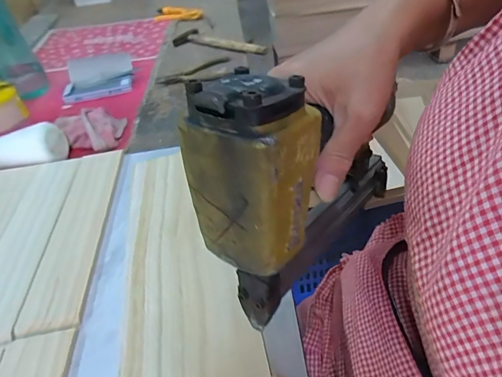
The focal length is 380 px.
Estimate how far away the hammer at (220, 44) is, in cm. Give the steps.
Opposite edges: (173, 39), (267, 49)
Physical span parallel to the image plane: about 21.5 cm
Span in pixels = sqrt((267 - 173)^2 + (49 - 39)^2) = 95 px
Depth = focal length * physical span / span in pixels = 380 * 21.5 / 95 = 86.0 cm
